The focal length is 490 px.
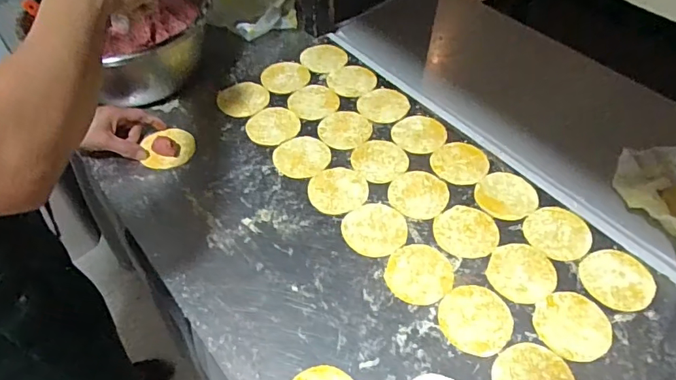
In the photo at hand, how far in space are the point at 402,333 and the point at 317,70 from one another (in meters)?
0.492

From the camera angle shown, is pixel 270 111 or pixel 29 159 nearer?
pixel 29 159

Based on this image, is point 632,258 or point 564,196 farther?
point 564,196

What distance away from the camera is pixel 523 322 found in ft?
1.847

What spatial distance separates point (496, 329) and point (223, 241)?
0.350m

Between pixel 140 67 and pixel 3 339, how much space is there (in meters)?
0.408

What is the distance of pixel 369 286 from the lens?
593 mm

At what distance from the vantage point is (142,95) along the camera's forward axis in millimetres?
757

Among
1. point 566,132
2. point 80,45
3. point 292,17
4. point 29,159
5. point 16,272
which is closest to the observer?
point 29,159

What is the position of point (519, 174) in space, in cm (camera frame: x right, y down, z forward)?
(26.3, -2.3, 70.9)

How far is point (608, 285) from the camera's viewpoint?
59.3 cm

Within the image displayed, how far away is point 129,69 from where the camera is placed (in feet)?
2.390

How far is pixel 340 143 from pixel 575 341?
0.409 m

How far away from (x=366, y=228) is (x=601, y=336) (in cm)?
29.8

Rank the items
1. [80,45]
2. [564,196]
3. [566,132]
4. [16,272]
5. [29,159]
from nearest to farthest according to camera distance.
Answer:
[29,159], [80,45], [16,272], [564,196], [566,132]

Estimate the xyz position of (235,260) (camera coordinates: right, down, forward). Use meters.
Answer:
(-0.130, 0.089, 0.615)

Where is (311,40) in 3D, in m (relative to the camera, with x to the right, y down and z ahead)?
(-0.050, -0.281, 0.919)

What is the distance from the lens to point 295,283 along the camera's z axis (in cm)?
59.3

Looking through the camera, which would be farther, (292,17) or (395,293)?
(292,17)

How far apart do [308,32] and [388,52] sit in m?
0.154

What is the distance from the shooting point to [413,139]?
0.751 m

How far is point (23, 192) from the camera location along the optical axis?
0.363 metres

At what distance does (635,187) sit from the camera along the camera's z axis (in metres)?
0.664
